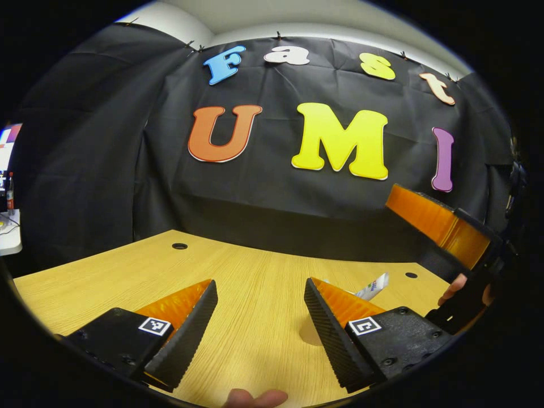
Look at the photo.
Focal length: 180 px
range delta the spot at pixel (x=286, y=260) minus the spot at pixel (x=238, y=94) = -0.082 m.
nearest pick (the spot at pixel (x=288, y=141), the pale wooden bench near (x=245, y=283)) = The pale wooden bench near (x=245, y=283).
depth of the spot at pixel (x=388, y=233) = 0.582 m.
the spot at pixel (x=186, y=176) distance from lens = 0.642 m.
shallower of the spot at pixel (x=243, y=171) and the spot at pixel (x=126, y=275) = The spot at pixel (x=126, y=275).
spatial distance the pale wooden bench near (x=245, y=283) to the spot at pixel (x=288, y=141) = 0.529 m.
